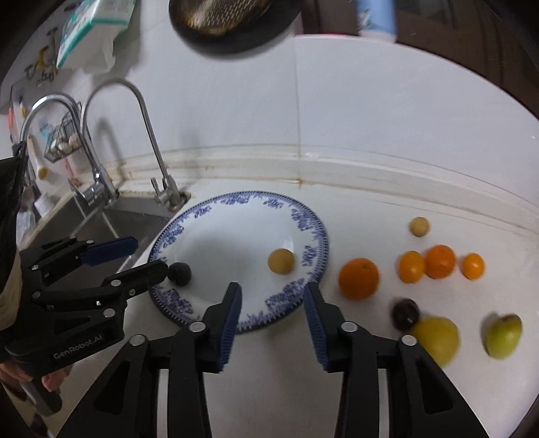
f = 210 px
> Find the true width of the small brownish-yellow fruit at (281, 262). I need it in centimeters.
About 2.7cm
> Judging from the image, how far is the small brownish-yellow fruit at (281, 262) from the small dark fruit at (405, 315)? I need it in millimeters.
About 127mm
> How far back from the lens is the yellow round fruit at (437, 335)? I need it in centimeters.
About 10.1cm
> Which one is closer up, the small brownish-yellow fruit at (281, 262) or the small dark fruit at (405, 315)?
The small dark fruit
